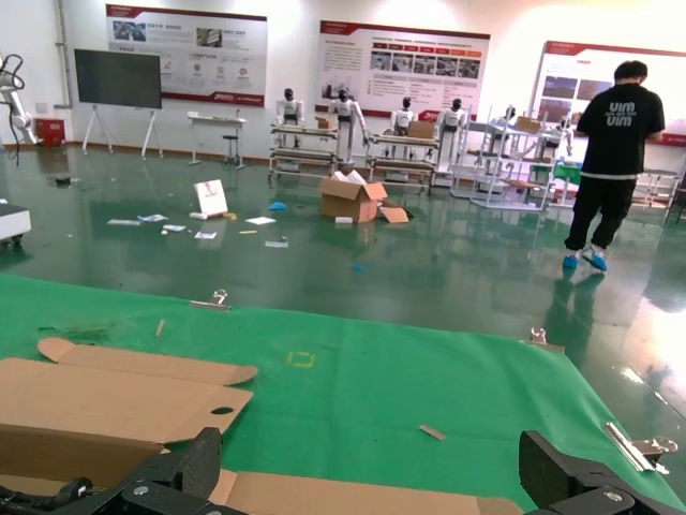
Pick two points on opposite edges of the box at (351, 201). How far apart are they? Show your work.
Physical span ≈ 58.5 cm
Edges: (321, 198), (377, 204)
Apparent span = √((377 − 321)² + (204 − 198)²) = 56 px
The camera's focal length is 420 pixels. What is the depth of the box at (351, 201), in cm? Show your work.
Depth = focal length × physical span ÷ apparent span = 420 × 58.5 ÷ 56 = 438.8 cm
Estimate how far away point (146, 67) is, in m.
5.909
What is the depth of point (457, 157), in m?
5.454
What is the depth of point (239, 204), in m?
4.580
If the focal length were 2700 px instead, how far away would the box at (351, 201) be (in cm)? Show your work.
Depth = focal length × physical span ÷ apparent span = 2700 × 58.5 ÷ 56 = 2820.5 cm
